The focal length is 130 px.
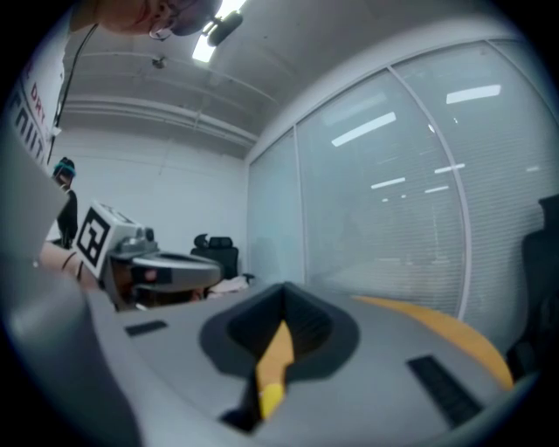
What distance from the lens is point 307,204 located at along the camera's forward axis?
3.628ft

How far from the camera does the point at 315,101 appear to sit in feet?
3.460

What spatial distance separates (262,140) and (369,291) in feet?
7.230

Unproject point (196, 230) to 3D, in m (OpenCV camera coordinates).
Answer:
(-1.181, 0.136, 1.641)

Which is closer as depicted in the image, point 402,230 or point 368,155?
point 402,230

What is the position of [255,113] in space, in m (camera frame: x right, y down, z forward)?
(-0.472, -1.965, 1.999)

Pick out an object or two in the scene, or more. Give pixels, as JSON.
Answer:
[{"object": "corn cob", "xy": [271, 398]}]

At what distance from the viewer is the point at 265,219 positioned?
1.598m

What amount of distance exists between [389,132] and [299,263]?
1192mm

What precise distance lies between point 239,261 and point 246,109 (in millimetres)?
2609

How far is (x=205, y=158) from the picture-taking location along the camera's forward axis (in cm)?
187.4

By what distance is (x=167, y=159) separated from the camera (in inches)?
59.30

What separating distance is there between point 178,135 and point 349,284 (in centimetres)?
295.6

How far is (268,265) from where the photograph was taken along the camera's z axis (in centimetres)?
148.5

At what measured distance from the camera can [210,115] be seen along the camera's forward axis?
1.830 meters

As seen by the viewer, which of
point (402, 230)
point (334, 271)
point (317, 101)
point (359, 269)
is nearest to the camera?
point (402, 230)

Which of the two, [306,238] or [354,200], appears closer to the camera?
[354,200]

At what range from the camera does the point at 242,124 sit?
221.6 cm
